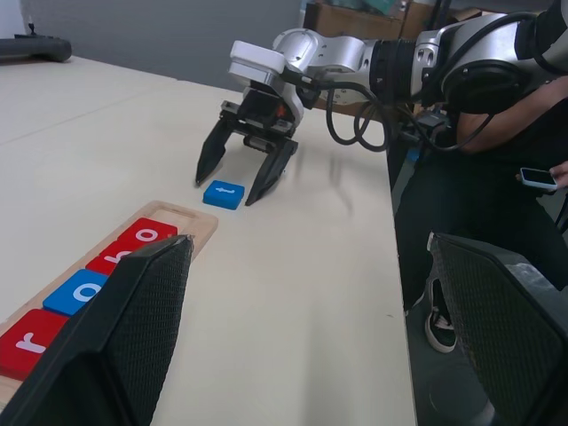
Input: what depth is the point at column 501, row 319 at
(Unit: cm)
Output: 7.1cm
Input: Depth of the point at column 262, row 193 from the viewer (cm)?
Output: 31.0cm
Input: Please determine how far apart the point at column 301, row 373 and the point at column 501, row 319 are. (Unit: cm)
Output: 12.1cm
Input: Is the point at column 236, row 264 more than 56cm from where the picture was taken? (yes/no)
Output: No
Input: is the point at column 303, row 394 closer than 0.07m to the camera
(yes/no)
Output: No
